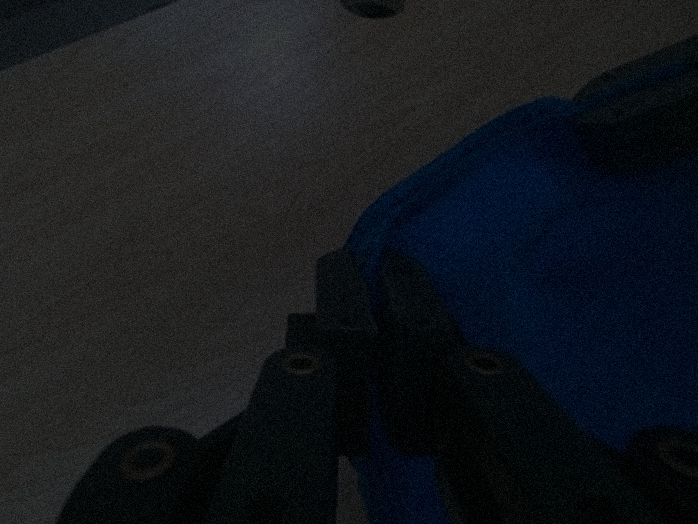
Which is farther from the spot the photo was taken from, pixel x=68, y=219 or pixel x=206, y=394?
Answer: pixel x=68, y=219
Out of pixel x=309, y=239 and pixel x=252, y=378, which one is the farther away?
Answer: pixel x=309, y=239
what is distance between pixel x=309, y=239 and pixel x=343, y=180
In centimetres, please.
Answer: about 4.4 cm
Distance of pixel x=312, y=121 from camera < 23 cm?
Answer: no
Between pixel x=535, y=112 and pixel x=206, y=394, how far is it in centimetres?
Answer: about 16.2 cm
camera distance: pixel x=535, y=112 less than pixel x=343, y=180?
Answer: yes
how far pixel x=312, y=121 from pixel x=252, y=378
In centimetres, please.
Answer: about 16.0 cm
